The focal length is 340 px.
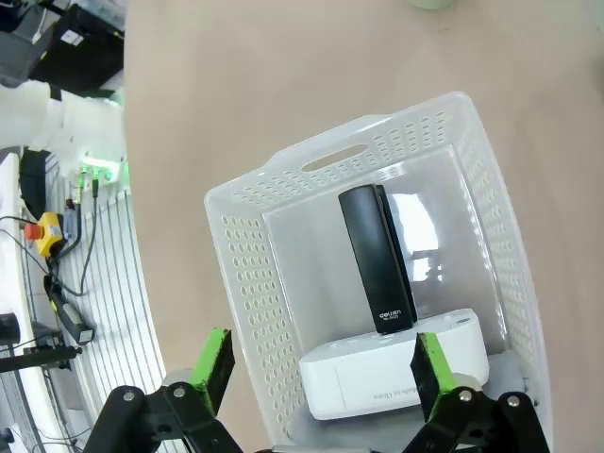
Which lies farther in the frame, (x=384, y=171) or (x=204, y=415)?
(x=384, y=171)

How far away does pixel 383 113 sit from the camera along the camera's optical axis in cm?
26.2

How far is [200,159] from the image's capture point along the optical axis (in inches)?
12.11

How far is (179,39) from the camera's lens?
31.3 cm

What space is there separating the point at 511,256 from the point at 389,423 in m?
0.141

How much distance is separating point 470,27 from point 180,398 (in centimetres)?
32.9

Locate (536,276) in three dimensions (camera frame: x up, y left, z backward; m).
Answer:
(-0.035, -0.190, -0.232)

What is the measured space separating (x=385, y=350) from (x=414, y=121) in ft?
0.488

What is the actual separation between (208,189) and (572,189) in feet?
1.058

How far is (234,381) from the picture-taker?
30.6 cm

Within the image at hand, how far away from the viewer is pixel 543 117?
0.740 feet

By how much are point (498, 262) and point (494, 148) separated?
0.300ft

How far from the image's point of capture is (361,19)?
262 millimetres

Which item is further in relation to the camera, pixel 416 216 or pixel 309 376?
pixel 416 216

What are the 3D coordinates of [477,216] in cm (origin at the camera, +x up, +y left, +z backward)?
(1.3, -13.5, -24.3)

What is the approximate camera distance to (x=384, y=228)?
0.242 metres

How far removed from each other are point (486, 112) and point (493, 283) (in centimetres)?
13.8

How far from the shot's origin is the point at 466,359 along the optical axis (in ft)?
0.635

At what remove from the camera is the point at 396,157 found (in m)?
0.250

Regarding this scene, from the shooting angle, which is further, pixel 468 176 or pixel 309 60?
pixel 309 60

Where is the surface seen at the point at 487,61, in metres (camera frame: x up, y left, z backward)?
(0.146, -0.156, -0.236)
